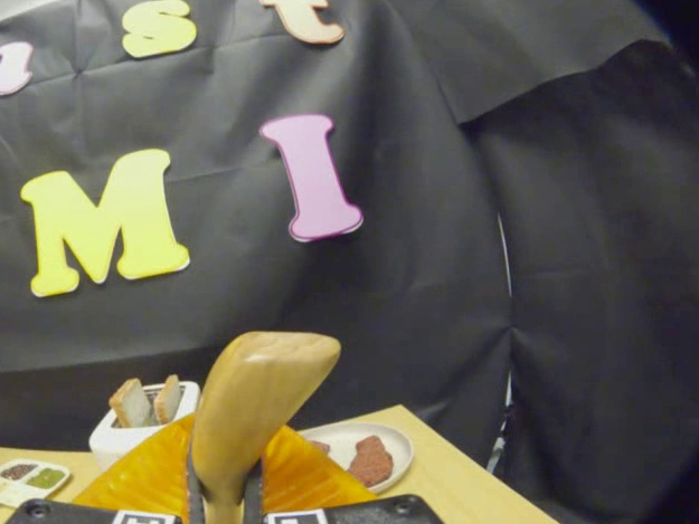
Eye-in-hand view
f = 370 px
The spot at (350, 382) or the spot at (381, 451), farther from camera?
the spot at (350, 382)
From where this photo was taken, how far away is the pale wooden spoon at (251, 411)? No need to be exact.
85 millimeters
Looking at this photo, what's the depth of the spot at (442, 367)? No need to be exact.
844 millimeters
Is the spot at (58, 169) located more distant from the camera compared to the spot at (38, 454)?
yes
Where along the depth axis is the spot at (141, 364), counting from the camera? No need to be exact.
584 millimeters
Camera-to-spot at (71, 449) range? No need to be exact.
508 millimeters
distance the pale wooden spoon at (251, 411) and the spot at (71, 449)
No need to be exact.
815 millimeters
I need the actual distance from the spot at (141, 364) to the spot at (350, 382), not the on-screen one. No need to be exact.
453 millimeters
